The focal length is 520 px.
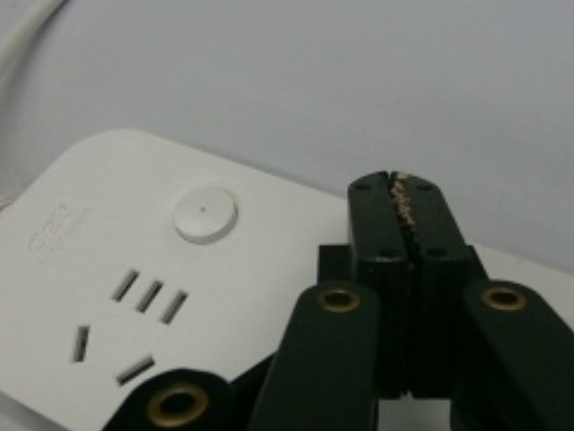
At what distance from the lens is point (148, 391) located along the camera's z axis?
2.44 inches

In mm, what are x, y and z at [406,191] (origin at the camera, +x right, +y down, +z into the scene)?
(23, -5, 97)

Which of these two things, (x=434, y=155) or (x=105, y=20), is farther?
(x=105, y=20)

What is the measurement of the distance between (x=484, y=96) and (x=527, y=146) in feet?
0.085

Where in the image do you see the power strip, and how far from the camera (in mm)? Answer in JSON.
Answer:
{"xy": [70, 275], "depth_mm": 118}

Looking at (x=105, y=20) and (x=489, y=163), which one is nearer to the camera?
(x=489, y=163)

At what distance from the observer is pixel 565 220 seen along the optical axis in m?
0.143

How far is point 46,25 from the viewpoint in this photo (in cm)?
23.0

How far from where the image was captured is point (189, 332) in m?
0.106

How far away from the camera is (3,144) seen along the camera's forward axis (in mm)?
190

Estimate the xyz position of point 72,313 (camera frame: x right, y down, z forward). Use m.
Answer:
(-0.044, 0.020, 0.112)

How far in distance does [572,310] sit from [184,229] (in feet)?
0.273

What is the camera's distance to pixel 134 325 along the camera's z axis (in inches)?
4.28

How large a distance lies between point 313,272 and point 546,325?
50 millimetres

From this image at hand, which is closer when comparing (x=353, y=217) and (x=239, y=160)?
(x=353, y=217)

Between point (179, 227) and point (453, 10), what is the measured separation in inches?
6.03

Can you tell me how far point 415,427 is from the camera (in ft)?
0.276

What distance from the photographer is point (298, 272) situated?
0.110 m
